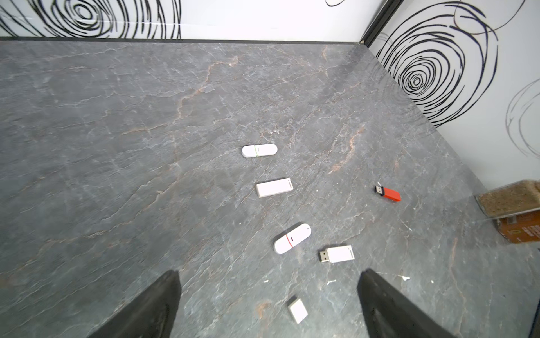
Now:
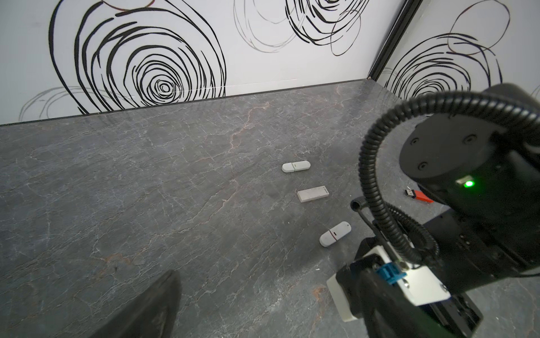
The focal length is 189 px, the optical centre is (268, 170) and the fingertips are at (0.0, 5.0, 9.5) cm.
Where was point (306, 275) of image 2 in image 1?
[252, 288]
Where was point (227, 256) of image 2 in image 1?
[155, 269]
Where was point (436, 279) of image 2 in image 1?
out of view
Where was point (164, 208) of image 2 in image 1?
[67, 201]
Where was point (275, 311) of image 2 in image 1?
[208, 335]
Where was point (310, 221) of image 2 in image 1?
[266, 222]
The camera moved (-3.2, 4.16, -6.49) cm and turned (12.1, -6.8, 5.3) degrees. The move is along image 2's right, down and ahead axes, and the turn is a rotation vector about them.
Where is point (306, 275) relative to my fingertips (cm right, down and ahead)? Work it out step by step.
Match in image 1: (252, 288)
Lens distortion: small
Without the rotation = (252, 288) rotated by (-12.1, 6.8, -5.3) degrees = (289, 353)
Parallax in y = 353 − 275 = 78 px
Pixels from centre = 353 − 170 = 183 px
Depth = (focal length × move down − pixels from centre × move ahead) / parallax = (189 × 4.16 − 183 × (-6.49)) / 78 = (786.24 − (-1187.67)) / 78 = 1973.91 / 78 = 25.3 cm
Right of the camera ≈ 5.1 cm
Down from the camera ≈ 13.0 cm
From the fingertips = (right, down, depth) − fingertips = (5.1, 13.0, 25.3) − (0.0, 5.0, 9.5) = (5.1, 8.0, 15.8) cm
If I closed now, would that point be between the fingertips? no
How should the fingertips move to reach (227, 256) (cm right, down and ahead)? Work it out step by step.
Match in image 1: (155, 269)
Lens distortion: small
Without the rotation = (155, 269) rotated by (-12.1, 6.8, -5.3) degrees = (181, 329)
Parallax in y = 329 − 256 = 73 px
Pixels from centre = 329 − 170 = 159 px
Depth = (focal length × move down − pixels from centre × move ahead) / parallax = (189 × 4.16 − 159 × (-6.49)) / 73 = (786.24 − (-1031.91)) / 73 = 1818.15 / 73 = 24.9 cm
Right of the camera ≈ -5.3 cm
Down from the camera ≈ 10.6 cm
From the fingertips = (right, down, depth) − fingertips = (-5.3, 10.6, 24.9) − (0.0, 5.0, 9.5) = (-5.3, 5.6, 15.4) cm
If I closed now, would that point be between the fingertips? no
